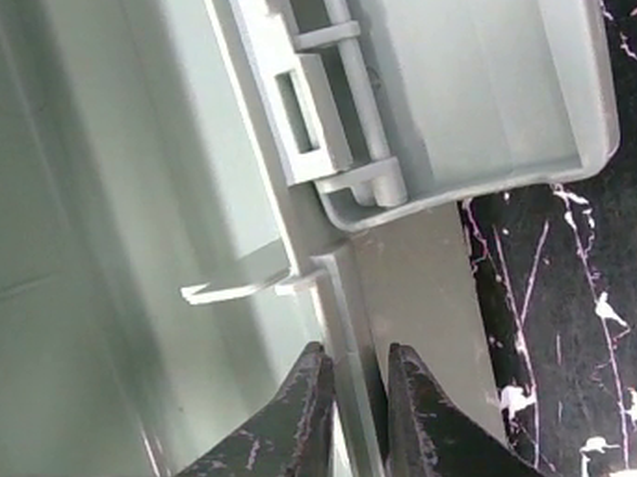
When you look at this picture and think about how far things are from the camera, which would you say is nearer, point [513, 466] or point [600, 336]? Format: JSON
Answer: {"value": "point [513, 466]"}
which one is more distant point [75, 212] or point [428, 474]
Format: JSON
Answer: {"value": "point [75, 212]"}
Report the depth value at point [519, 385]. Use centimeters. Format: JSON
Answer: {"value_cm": 23.5}
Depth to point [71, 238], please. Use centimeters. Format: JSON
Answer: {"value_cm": 27.7}
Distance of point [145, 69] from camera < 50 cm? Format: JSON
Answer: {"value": true}
